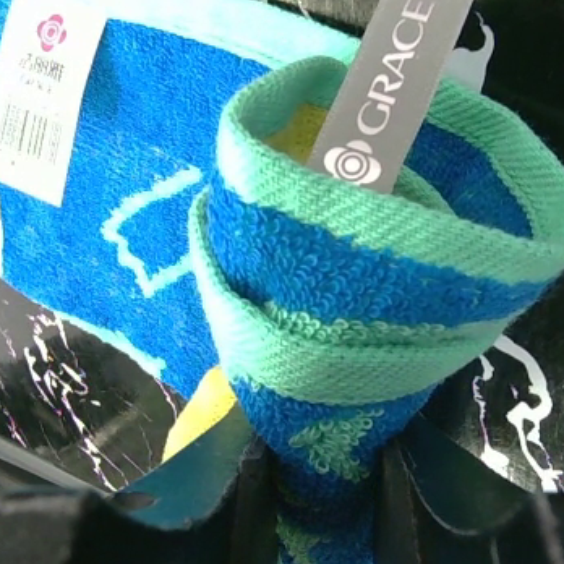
The white label tag at 51,36 is at a depth of 6.5 inches.
Measured left/right from the fingertips, the white label tag at 51,36 sits 2.8 inches to the left.
Lining my fingers up with the towel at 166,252 takes a sideways move of 1.9 inches to the left.
The towel lies ahead of the gripper tips, along the gripper axis, by 2.1 inches.
